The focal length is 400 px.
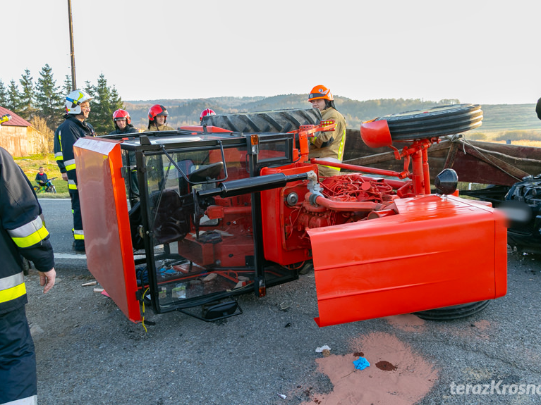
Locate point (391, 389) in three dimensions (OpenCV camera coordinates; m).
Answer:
(0.74, 1.14, 2.43)

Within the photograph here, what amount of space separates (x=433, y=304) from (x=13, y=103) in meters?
56.7

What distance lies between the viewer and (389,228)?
2378mm

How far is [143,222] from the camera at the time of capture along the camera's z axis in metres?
2.96

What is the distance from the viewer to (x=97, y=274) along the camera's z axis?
3.65 m

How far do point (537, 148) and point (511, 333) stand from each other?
4637 mm

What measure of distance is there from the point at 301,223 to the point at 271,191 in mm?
387

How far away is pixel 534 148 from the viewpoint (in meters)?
6.46

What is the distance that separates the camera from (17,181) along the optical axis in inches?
88.3

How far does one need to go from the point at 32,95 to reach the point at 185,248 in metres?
54.9

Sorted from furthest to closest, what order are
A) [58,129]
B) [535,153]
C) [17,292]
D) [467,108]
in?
[535,153] → [58,129] → [467,108] → [17,292]

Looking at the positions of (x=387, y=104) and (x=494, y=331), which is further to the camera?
(x=387, y=104)

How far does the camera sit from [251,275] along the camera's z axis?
3639mm

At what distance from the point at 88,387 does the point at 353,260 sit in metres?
1.94

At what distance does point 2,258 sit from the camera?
88.1 inches

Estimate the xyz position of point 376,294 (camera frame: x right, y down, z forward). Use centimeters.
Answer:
(63, 54, 236)

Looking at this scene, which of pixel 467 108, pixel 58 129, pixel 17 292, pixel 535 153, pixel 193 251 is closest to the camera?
pixel 17 292

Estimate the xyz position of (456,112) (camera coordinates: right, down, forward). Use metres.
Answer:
(1.33, -0.64, 2.85)

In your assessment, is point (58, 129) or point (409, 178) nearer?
point (409, 178)

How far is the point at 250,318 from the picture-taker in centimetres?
346

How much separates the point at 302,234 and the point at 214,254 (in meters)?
0.83

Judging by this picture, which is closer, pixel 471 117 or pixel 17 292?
pixel 17 292

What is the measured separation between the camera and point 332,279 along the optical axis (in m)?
2.34
